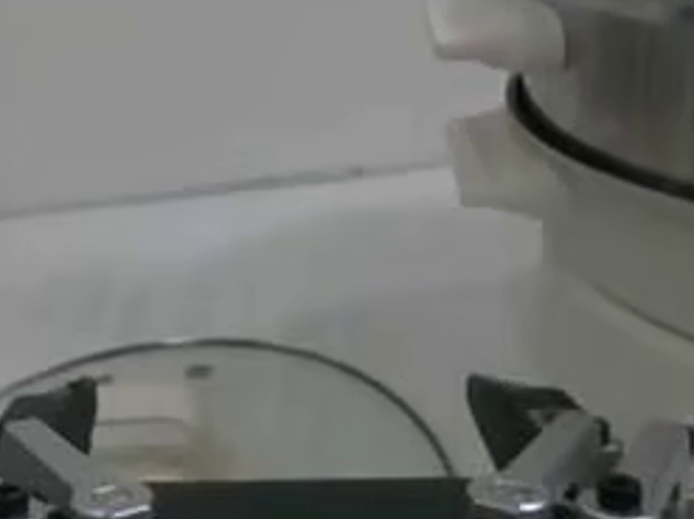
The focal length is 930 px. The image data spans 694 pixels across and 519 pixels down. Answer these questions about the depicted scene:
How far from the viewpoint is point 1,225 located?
0.706 m

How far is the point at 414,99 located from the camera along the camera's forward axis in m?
0.701

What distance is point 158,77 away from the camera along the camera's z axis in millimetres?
682

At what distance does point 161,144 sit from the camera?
0.707 meters

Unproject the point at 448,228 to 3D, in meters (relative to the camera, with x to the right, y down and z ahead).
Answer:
(0.065, -0.022, 0.633)

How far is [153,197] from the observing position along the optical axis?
0.722m

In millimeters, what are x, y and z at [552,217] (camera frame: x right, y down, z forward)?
(79, -17, 374)

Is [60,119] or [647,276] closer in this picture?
[647,276]

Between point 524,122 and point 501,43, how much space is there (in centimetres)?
4.7

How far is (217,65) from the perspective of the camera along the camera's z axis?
0.681m

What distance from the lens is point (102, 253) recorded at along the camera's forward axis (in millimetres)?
643

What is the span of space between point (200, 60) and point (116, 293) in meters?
0.196

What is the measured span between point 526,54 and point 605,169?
1.96 inches

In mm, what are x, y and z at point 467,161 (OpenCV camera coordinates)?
(50, -42, 398)

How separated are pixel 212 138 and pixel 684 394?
1.462ft

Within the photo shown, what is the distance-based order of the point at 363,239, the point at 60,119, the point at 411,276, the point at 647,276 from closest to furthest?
the point at 647,276 < the point at 411,276 < the point at 363,239 < the point at 60,119

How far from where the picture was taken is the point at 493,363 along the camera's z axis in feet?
1.613

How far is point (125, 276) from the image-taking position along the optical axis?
24.06 inches

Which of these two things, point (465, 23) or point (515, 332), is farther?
point (515, 332)

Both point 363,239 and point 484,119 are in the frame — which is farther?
point 363,239

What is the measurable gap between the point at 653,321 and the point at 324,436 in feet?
0.540

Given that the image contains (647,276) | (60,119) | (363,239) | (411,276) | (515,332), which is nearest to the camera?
(647,276)

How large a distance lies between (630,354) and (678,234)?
6.1cm
